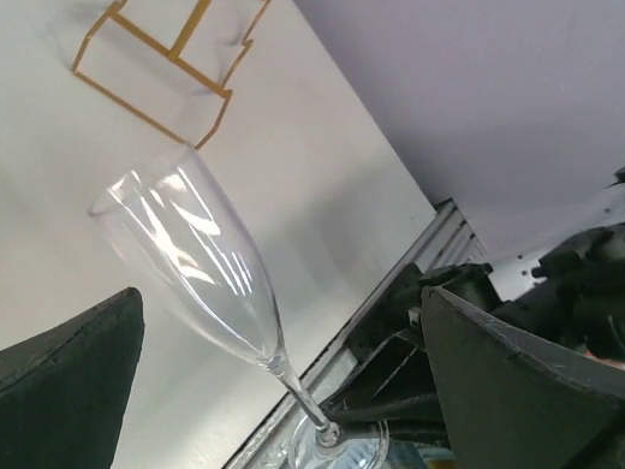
Operator: Say how far the spot at (69, 419) is from the spot at (404, 361).
A) 252 millimeters
B) 157 millimeters
C) 98 millimeters
Robot: A
Operator: Please tell me the depth of the spot at (69, 419) as seen from the camera.
A) 95 millimeters
B) 136 millimeters
Robot: A
Operator: Is the spot at (91, 267) at a shallower depth than the spot at (581, 64)?
A) No
B) Yes
Robot: B
Operator: I want to know how far the spot at (581, 64) is from the spot at (91, 267).
A) 1876 millimeters
B) 1134 millimeters
C) 685 millimeters
Robot: C
Operator: how about the spot at (364, 302), is it farther than 490 millimeters from the camera
A) No
B) Yes
Robot: B
Operator: the camera and the spot at (446, 129) more than 2000 millimeters apart?
A) Yes
B) No
Robot: B
Operator: Please report the distance between the lens and the spot at (404, 361).
A) 691 millimeters
B) 144 millimeters
C) 315 millimeters
D) 1517 millimeters
Robot: C
Operator: What depth would a depth sensor at the camera report for the spot at (543, 125)?
A) 730 millimeters
B) 440 millimeters
Robot: A
